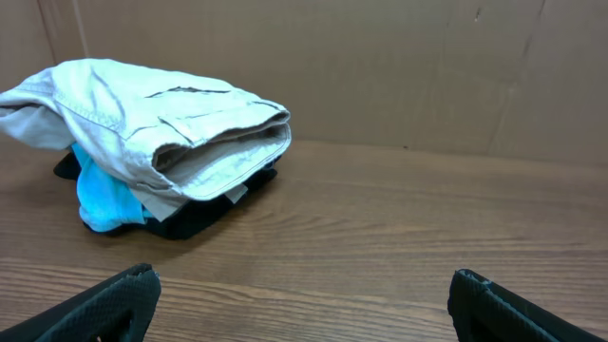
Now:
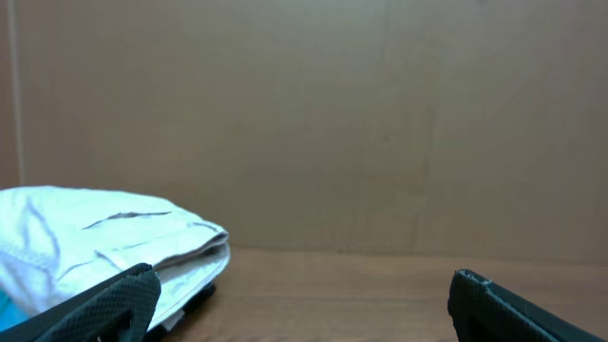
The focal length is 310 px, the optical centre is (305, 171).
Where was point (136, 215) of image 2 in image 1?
[195, 90]
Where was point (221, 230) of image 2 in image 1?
[283, 109]
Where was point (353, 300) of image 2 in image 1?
[419, 193]
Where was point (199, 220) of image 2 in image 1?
[258, 100]
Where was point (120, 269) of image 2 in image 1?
[183, 135]
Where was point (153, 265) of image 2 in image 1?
[215, 135]
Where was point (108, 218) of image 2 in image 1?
[169, 90]
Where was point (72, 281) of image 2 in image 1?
[139, 141]
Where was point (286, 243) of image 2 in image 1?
[347, 136]
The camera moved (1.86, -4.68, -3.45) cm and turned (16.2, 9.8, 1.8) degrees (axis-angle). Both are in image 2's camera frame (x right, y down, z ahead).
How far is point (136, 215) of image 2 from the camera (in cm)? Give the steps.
In image 1: (195, 90)
Lens distortion: small
Without the rotation = (195, 90) rotated by (-16.2, -9.8, -1.8) degrees = (134, 181)
Parallax in y = 181 − 215 = -34 px
Pixels from centre = 181 − 171 = 10 px
Depth = (focal length × move down − pixels from centre × move ahead) / parallax = (310 × (-4.68) − 10 × (-3.45)) / (-34) = (-1450.8 − (-34.5)) / (-34) = -1416.3 / (-34) = 41.7 cm
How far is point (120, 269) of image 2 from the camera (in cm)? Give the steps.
In image 1: (183, 135)
Lens distortion: small
Without the rotation = (183, 135) rotated by (-16.2, -9.8, -1.8) degrees = (115, 229)
Parallax in y = 229 − 269 = -40 px
Pixels from centre = 229 − 171 = 58 px
Depth = (focal length × move down − pixels from centre × move ahead) / parallax = (310 × (-4.68) − 58 × (-3.45)) / (-40) = (-1450.8 − (-200.1)) / (-40) = -1250.7 / (-40) = 31.3 cm
